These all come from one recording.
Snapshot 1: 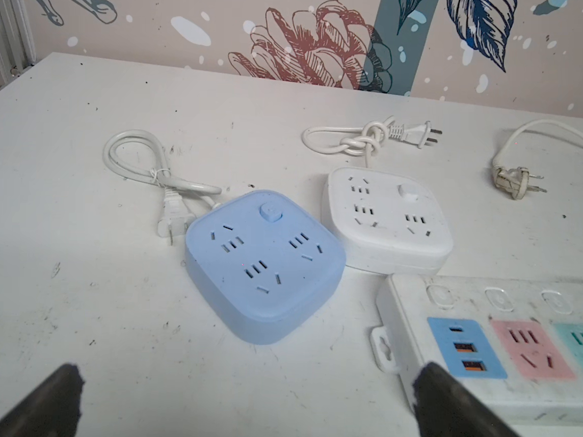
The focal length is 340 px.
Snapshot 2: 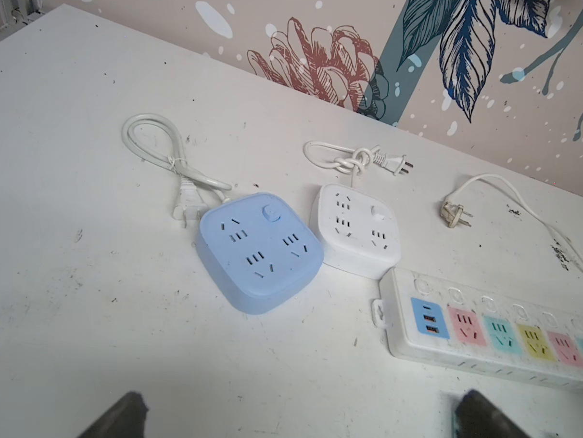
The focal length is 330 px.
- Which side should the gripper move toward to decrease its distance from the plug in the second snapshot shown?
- Right
